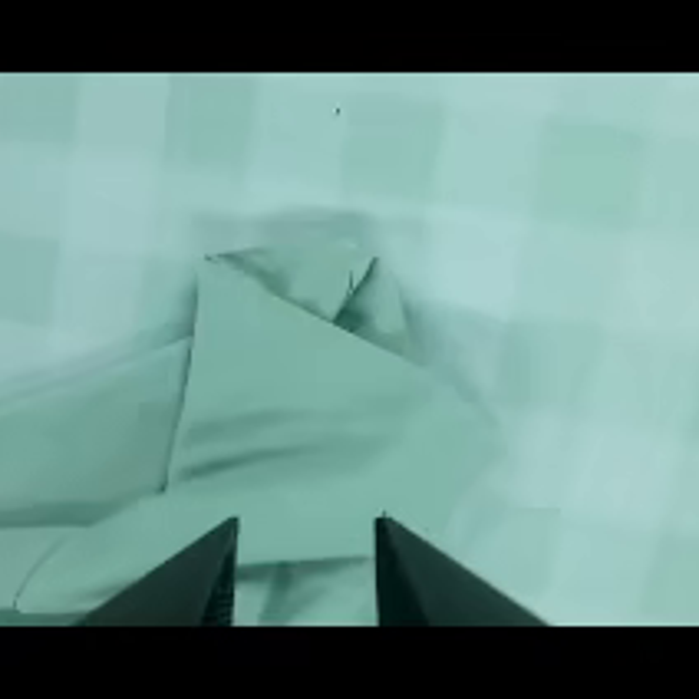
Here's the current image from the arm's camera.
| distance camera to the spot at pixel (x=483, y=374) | 32.2 centimetres |
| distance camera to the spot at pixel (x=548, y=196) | 31.7 centimetres |
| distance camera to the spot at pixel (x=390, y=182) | 32.1 centimetres |
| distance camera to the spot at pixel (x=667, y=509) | 32.2 centimetres |
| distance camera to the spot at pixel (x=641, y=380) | 31.9 centimetres |
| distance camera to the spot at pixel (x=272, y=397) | 32.4 centimetres |
